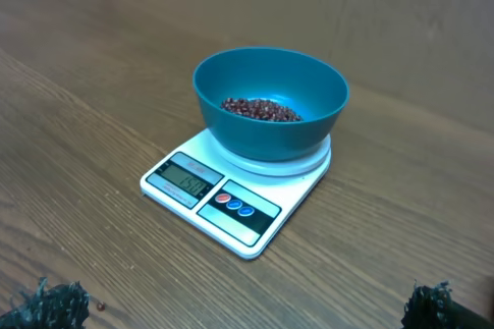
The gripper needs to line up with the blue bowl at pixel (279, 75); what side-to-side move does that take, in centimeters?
3.7 cm right.
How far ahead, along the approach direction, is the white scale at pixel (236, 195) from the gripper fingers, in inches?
9.2 in.
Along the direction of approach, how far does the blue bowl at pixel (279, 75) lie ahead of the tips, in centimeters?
37.4 cm.
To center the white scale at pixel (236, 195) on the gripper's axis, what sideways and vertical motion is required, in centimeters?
1.4 cm left, 8.3 cm down.
